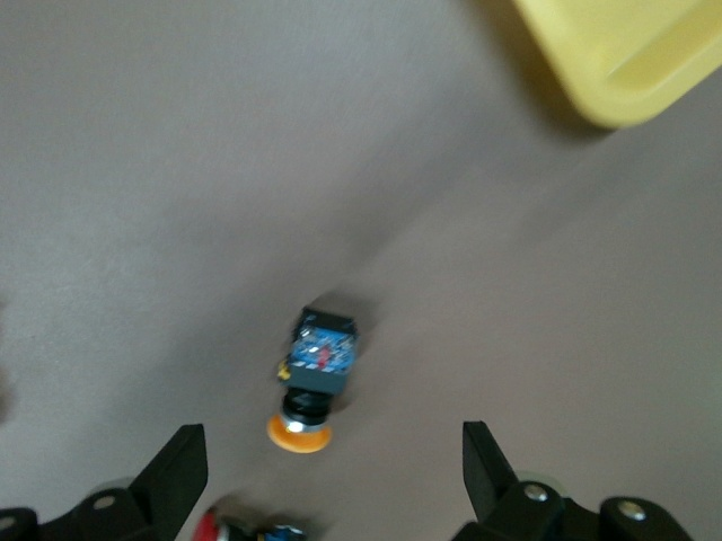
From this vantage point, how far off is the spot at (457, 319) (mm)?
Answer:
280 mm
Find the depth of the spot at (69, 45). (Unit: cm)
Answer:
20.9 cm
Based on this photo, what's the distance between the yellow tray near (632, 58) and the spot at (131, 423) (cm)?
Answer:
36.9 cm
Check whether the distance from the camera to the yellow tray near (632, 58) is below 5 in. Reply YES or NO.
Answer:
NO
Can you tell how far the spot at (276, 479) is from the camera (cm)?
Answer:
30.5 cm
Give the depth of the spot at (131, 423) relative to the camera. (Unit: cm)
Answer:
27.8 cm
